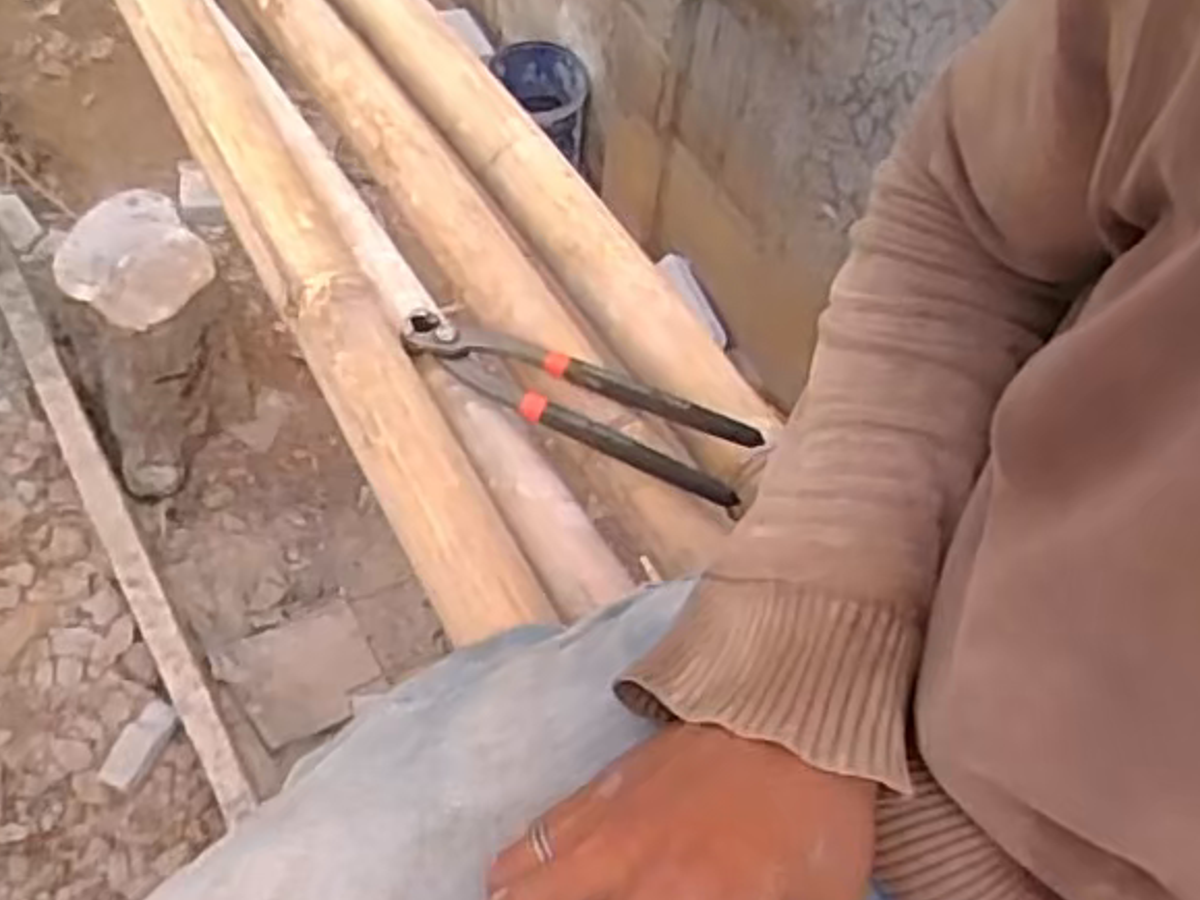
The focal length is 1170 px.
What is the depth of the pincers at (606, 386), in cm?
69.3
